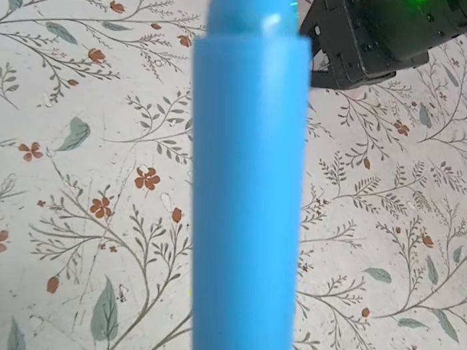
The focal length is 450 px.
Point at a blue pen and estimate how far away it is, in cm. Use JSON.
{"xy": [253, 54], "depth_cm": 5.1}
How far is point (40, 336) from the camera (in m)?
0.218
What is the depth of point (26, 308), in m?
0.221
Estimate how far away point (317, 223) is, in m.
0.335
